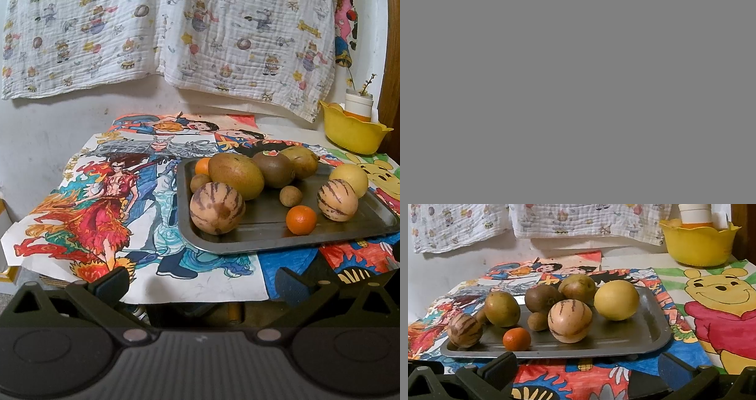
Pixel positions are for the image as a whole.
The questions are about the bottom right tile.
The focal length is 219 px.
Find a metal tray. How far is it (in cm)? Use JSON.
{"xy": [655, 331], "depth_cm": 24.6}
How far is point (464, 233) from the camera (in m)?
0.66
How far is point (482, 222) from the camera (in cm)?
61.4
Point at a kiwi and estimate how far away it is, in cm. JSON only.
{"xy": [543, 296], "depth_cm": 32.2}
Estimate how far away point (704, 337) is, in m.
0.23
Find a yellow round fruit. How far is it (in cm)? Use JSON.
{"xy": [616, 300], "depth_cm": 27.4}
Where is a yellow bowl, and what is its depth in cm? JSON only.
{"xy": [698, 244], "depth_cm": 41.7}
